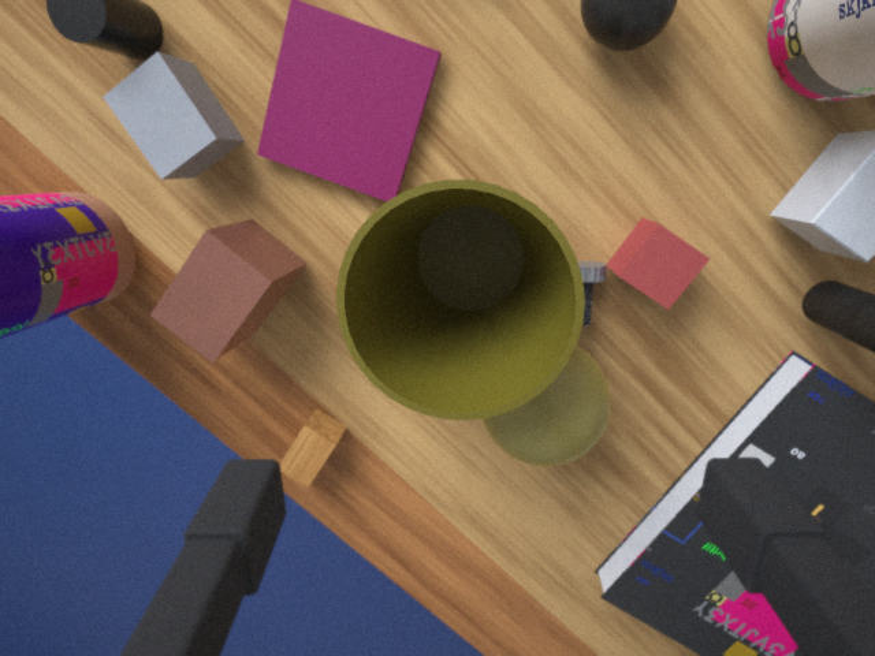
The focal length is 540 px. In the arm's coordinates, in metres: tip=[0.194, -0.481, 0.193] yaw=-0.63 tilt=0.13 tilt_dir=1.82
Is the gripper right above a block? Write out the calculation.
Block: at (656, 263)
Going straight down, the gripper lands at: (493, 275)
Error right in the picture ≈ 0.076 m
Error up in the picture ≈ 0.012 m
Picture right, in the arm's axes = (cos(yaw), sin(yaw)) = (cos(-0.63), sin(-0.63)) = (0.808, -0.589)
Picture up, in the arm's axes = (-sin(yaw), cos(yaw)) = (0.589, 0.808)
Move = error right * picture right + error up * picture up = 0.076 * (0.808, -0.589) + 0.012 * (0.589, 0.808) = (0.068, -0.035) m
New position = tip + move = (0.194, -0.481) + (0.068, -0.035) = (0.262, -0.516) m
Length of the move = sqrt(0.068^2 + (-0.035)^2) = 0.076 m
Lined up (within 0.02 m)? 0.076 >= 0.02, so no
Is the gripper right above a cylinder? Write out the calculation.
Cylinder: at (842, 312)
Going straight down, the gripper lands at: (493, 275)
Error right in the picture ≈ 0.161 m
Error up in the picture ≈ -0.008 m
Picture right, in the arm's axes = (cos(yaw), sin(yaw)) = (cos(-0.63), sin(-0.63)) = (0.808, -0.589)
Picture up, in the arm's axes = (-sin(yaw), cos(yaw)) = (0.589, 0.808)
Move = error right * picture right + error up * picture up = 0.161 * (0.808, -0.589) + (-0.008) * (0.589, 0.808) = (0.125, -0.101) m
New position = tip + move = (0.194, -0.481) + (0.125, -0.101) = (0.319, -0.582) m
Length of the move = sqrt(0.125^2 + (-0.101)^2) = 0.161 m
Lined up (within 0.02 m)? 0.161 >= 0.02, so no
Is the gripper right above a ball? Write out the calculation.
Ball: at (557, 417)
Going straight down, the gripper lands at: (493, 275)
Error right in the picture ≈ 0.031 m
Error up in the picture ≈ -0.052 m
Picture right, in the arm's axes = (cos(yaw), sin(yaw)) = (cos(-0.63), sin(-0.63)) = (0.808, -0.589)
Picture up, in the arm's axes = (-sin(yaw), cos(yaw)) = (0.589, 0.808)
Move = error right * picture right + error up * picture up = 0.031 * (0.808, -0.589) + (-0.052) * (0.589, 0.808) = (-0.006, -0.060) m
New position = tip + move = (0.194, -0.481) + (-0.006, -0.060) = (0.188, -0.541) m
Length of the move = sqrt((-0.006)^2 + (-0.060)^2) = 0.060 m
Lined up (within 0.02 m)? 0.060 >= 0.02, so no
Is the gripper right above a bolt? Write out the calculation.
Bolt: at (591, 275)
Going straight down, the gripper lands at: (493, 275)
Error right in the picture ≈ 0.049 m
Error up in the picture ≈ 0.005 m
Picture right, in the arm's axes = (cos(yaw), sin(yaw)) = (cos(-0.63), sin(-0.63)) = (0.808, -0.589)
Picture up, in the arm's axes = (-sin(yaw), cos(yaw)) = (0.589, 0.808)
Move = error right * picture right + error up * picture up = 0.049 * (0.808, -0.589) + 0.005 * (0.589, 0.808) = (0.043, -0.025) m
New position = tip + move = (0.194, -0.481) + (0.043, -0.025) = (0.237, -0.506) m
Length of the move = sqrt(0.043^2 + (-0.025)^2) = 0.050 m
Lined up (within 0.02 m)? 0.050 >= 0.02, so no
